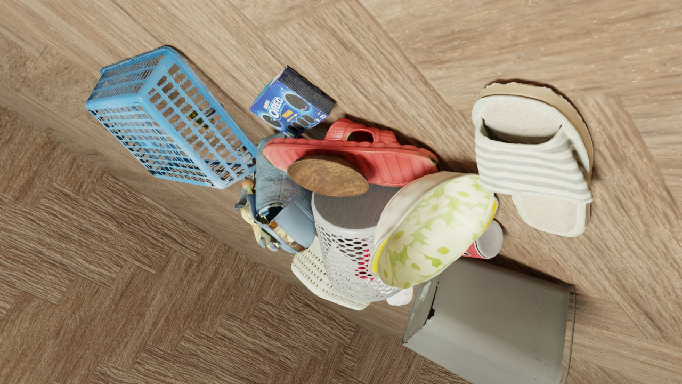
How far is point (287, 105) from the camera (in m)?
0.67
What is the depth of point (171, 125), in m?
0.85
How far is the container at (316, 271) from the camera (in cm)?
117.1
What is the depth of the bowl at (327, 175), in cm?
65.3
